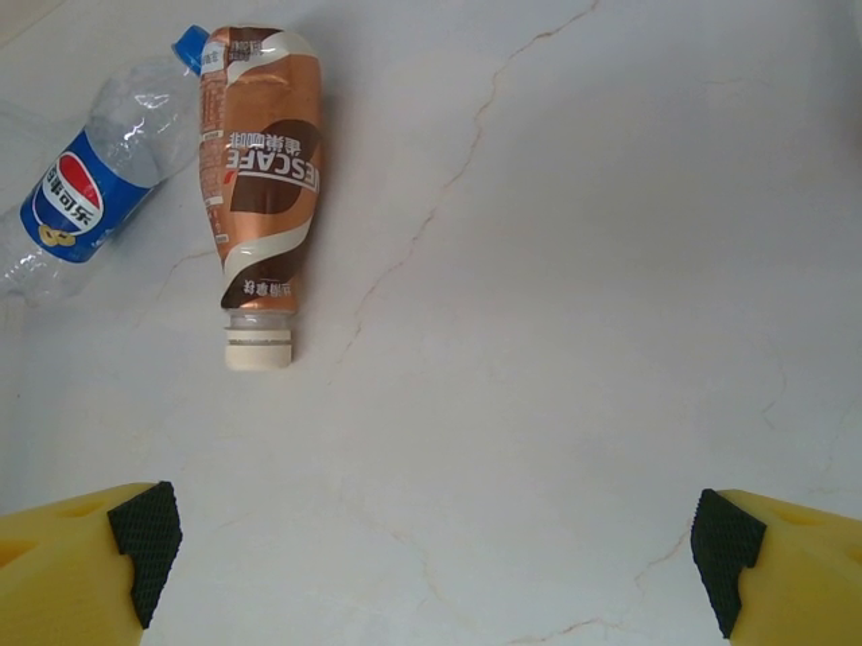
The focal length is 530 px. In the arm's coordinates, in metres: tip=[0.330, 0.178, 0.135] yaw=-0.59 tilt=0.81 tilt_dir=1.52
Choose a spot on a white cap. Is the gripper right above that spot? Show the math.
White cap: at (252, 349)
Going straight down, the gripper lands at: (588, 472)
Gap right in the picture ≈ -0.150 m
Gap up in the picture ≈ 0.053 m
Picture right, in the arm's axes = (cos(yaw), sin(yaw)) = (cos(-0.59), sin(-0.59)) = (0.831, -0.556)
Picture up, in the arm's axes = (-sin(yaw), cos(yaw)) = (0.556, 0.831)
Move = gap right × picture right + gap up × picture up = -0.150 × (0.831, -0.556) + 0.053 × (0.556, 0.831) = (-0.095, 0.127) m
Target = tip + move = (0.330, 0.178) + (-0.095, 0.127) = (0.235, 0.305) m
Distance to move = √((-0.095)² + 0.127²) = 0.159 m
Lined up (within 0.02 m)? 0.159 ≥ 0.02, so no
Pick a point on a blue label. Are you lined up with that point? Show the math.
Blue label: at (78, 202)
Going straight down, the gripper lands at: (588, 472)
Gap right in the picture ≈ -0.290 m
Gap up in the picture ≈ 0.151 m
Picture right, in the arm's axes = (cos(yaw), sin(yaw)) = (cos(-0.59), sin(-0.59)) = (0.831, -0.556)
Picture up, in the arm's axes = (-sin(yaw), cos(yaw)) = (0.556, 0.831)
Move = gap right × picture right + gap up × picture up = -0.290 × (0.831, -0.556) + 0.151 × (0.556, 0.831) = (-0.157, 0.287) m
Target = tip + move = (0.330, 0.178) + (-0.157, 0.287) = (0.173, 0.465) m
Distance to move = √((-0.157)² + 0.287²) = 0.327 m
Lined up (within 0.02 m)? 0.327 ≥ 0.02, so no
